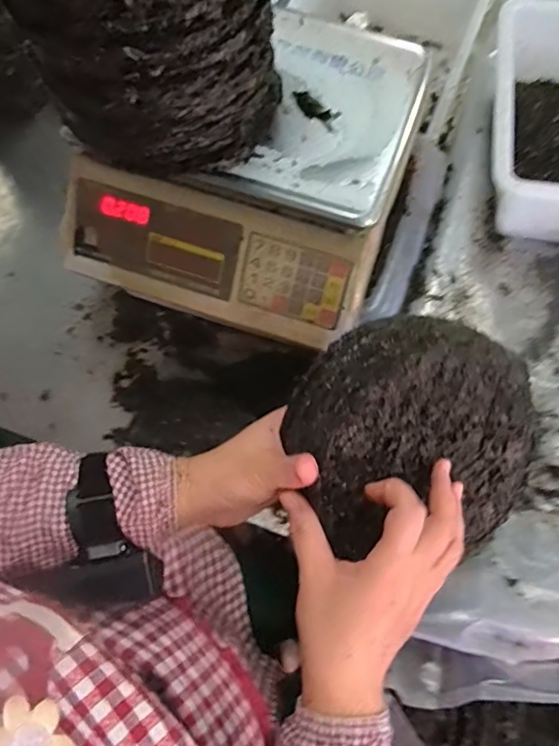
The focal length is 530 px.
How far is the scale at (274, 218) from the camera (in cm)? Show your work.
Endpoints: (286, 10), (195, 315)
True size: about 34.0 cm
Apparent size = sqrt((286 - 195)^2 + (315 - 10)^2) = 318 px
Depth = focal length * true size / apparent size = 530 * 34.0 / 318 = 56.7 cm
